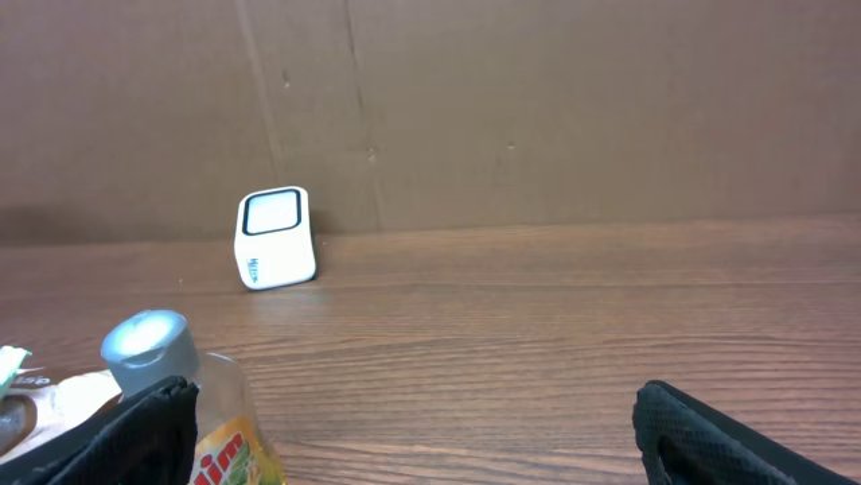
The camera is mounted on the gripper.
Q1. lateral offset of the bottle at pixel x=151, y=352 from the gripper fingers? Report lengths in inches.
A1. 4.3 to the left

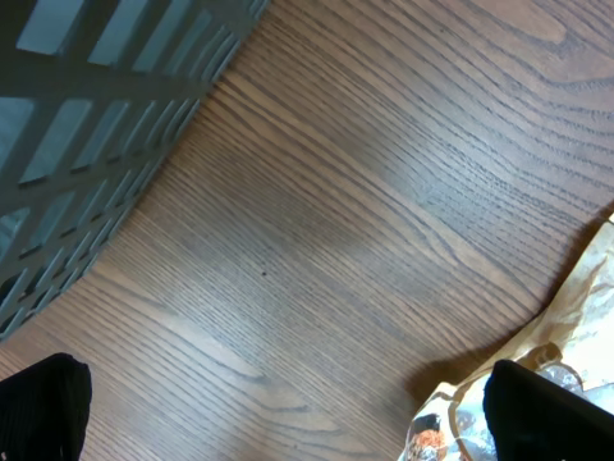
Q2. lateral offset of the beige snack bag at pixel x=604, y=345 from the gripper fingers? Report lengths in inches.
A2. 7.2 to the right

